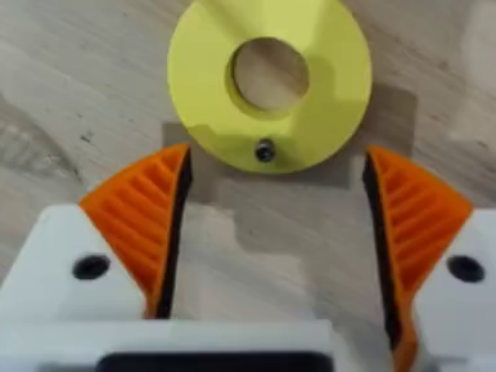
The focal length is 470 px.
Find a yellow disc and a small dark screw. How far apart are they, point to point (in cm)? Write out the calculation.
Yellow disc: pixel (264, 5), depth ~ 19.5 cm
Small dark screw: pixel (264, 149), depth ~ 20.6 cm
Difference in the image plane ~ 6.0 cm
Depth difference = 20.6 - 19.5 = 1.1 cm
Distance = sqrt(difference in the image plane**2 + depth difference**2) = sqrt(6.0**2 + 1.1**2) = 6.1 cm
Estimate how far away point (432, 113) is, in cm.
21.7
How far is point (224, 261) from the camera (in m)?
0.260
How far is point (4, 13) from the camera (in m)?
0.226
